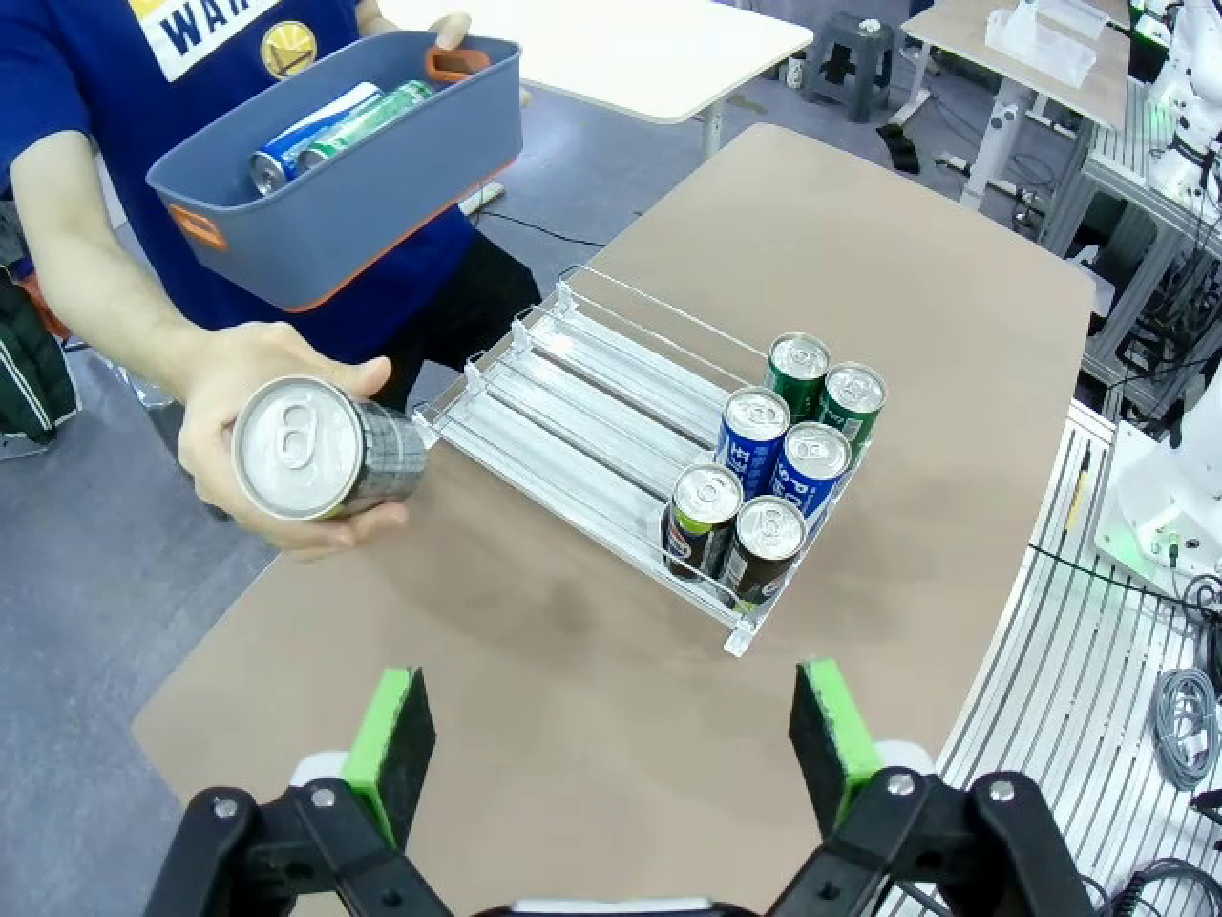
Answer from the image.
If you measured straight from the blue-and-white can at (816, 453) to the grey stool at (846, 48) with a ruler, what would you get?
288.5 centimetres.
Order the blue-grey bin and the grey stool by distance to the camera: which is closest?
The blue-grey bin.
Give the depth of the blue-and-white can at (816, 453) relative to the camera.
49.2 centimetres.
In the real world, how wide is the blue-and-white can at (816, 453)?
4.5 centimetres.
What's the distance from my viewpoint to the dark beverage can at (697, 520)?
48.5 centimetres.
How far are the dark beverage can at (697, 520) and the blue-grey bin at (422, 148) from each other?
33.4 centimetres.
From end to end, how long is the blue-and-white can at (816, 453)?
6.4 centimetres.
